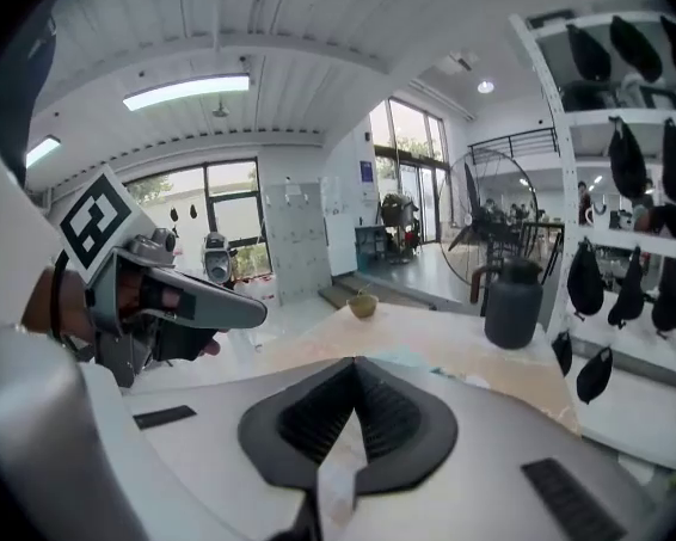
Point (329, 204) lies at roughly 10.1 feet from the camera.
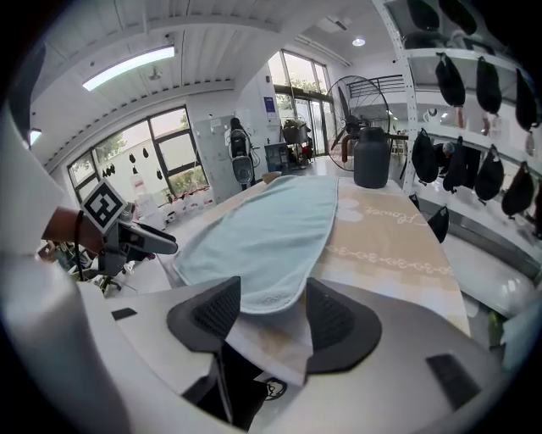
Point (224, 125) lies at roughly 7.7 feet from the camera.
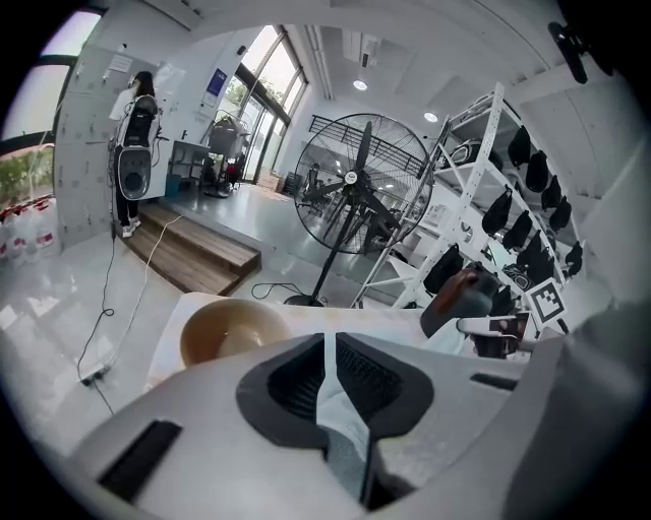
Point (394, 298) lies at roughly 4.8 feet from the camera.
